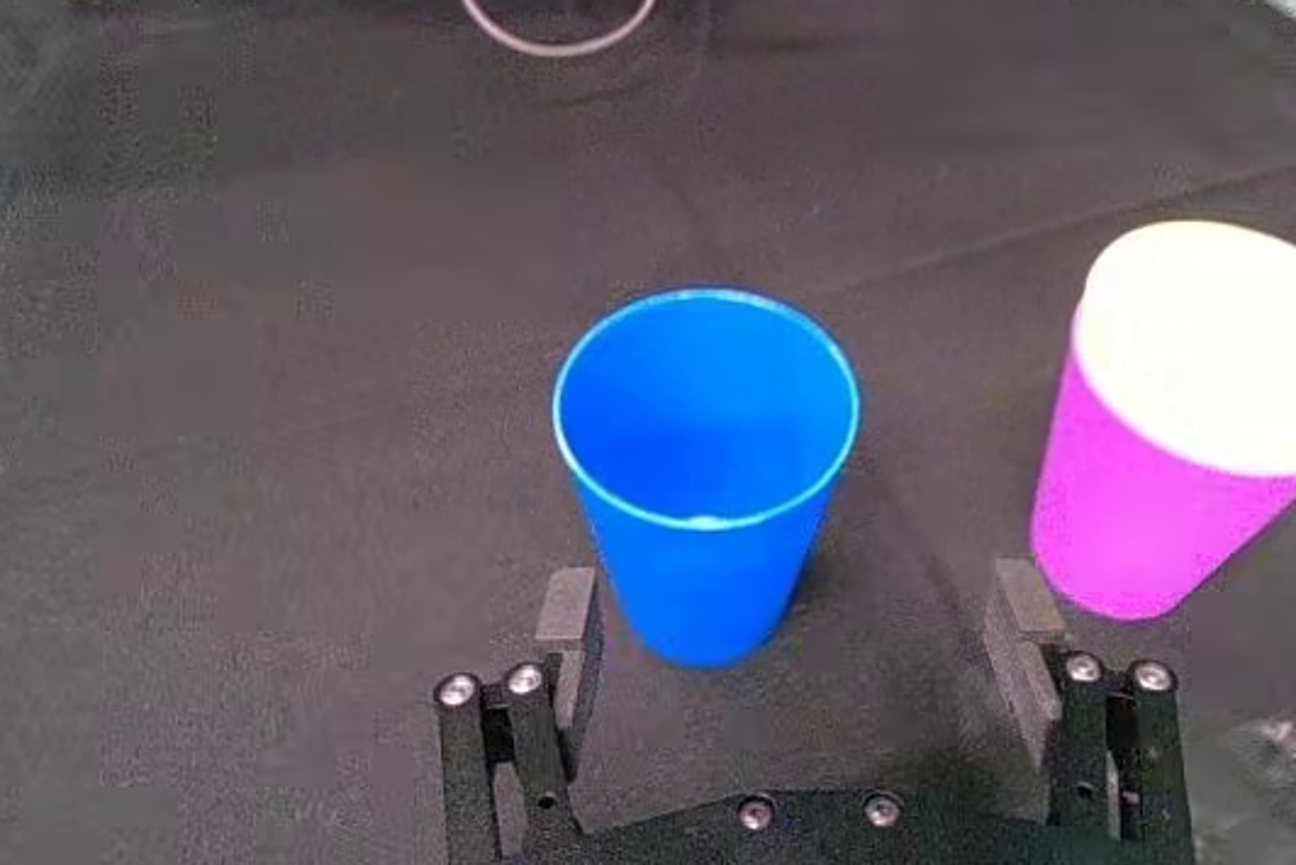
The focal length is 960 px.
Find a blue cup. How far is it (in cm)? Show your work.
Position in the image: (705, 400)
Edge pixels: (624, 612), (752, 296)
Apparent size = √((752 − 624)² + (612 − 296)²) = 341 px
Actual size ≈ 8.3 cm
Distance from the camera = focal length × actual size ÷ apparent size = 960 × 8.3 ÷ 341 = 23.4 cm
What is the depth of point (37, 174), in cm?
37.8
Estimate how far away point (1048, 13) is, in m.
0.493
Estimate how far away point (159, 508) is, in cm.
27.2
